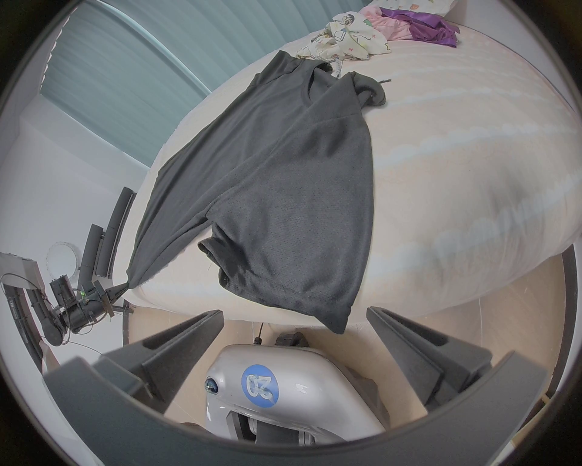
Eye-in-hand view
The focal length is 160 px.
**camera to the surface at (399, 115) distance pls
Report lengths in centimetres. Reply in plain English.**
The estimated depth of the surface at (399, 115) from the camera is 11.2 cm.

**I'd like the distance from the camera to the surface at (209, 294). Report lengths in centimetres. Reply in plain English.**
The surface at (209, 294) appears at a camera distance of 15.3 cm.

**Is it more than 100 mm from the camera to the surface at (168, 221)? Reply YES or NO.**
YES

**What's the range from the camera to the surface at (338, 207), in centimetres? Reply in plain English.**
The depth of the surface at (338, 207) is 10.9 cm.

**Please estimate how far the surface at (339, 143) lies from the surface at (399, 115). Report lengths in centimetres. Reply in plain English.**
The distance separating the surface at (339, 143) and the surface at (399, 115) is roughly 7.4 cm.

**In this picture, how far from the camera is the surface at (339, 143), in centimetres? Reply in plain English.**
Looking through the camera, the surface at (339, 143) is about 12.4 cm away.

